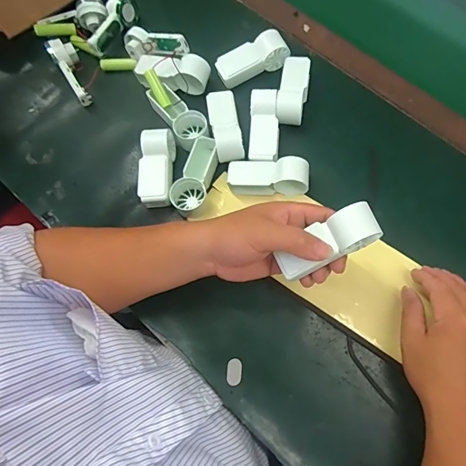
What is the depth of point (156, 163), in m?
0.444
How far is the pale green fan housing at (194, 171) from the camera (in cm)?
46.1
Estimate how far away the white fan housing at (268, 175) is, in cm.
45.8
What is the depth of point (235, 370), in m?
0.407
